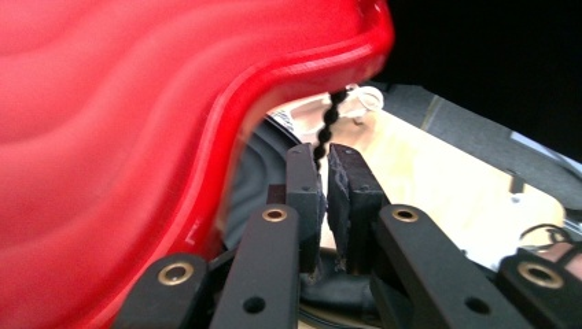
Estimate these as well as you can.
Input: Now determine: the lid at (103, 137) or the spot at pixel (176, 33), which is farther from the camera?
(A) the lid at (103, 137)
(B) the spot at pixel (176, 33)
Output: (B)
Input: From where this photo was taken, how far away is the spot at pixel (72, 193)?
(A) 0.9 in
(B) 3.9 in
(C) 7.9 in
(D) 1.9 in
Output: (B)
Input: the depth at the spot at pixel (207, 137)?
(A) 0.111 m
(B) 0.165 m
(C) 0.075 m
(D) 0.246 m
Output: (A)
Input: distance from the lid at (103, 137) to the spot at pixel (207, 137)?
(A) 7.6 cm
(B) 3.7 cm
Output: (B)
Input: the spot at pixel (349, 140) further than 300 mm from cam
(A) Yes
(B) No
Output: (A)
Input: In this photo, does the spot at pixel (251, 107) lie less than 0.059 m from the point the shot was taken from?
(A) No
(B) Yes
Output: (A)
